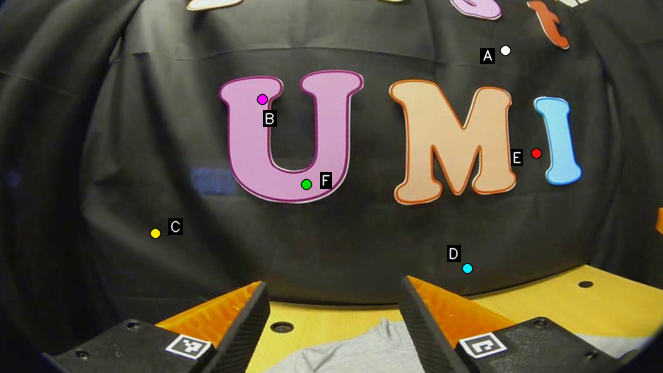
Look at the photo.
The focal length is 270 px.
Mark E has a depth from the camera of 58 cm.
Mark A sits 57 cm from the camera.
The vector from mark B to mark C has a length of 47 cm.
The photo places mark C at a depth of 56 cm.
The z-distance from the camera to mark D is 57 cm.
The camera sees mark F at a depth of 58 cm.
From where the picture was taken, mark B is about 56 cm away.
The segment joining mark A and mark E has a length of 37 cm.
